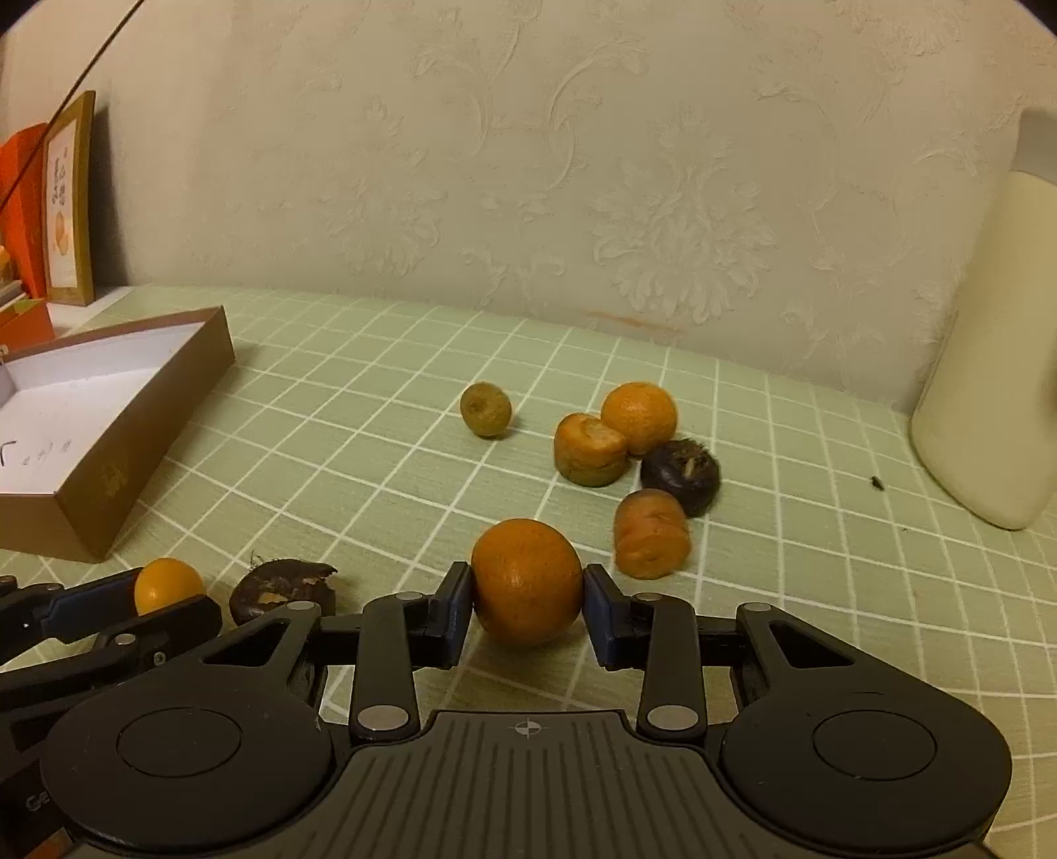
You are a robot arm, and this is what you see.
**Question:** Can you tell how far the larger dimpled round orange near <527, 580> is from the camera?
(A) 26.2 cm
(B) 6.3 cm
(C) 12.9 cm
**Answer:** (C)

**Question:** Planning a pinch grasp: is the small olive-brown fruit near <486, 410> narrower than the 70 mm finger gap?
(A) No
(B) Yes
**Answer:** (B)

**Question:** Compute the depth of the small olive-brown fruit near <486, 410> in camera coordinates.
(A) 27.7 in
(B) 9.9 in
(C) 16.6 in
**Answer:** (B)

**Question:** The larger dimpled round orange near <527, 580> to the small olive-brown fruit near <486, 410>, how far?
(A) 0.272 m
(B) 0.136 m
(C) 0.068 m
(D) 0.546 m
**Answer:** (B)

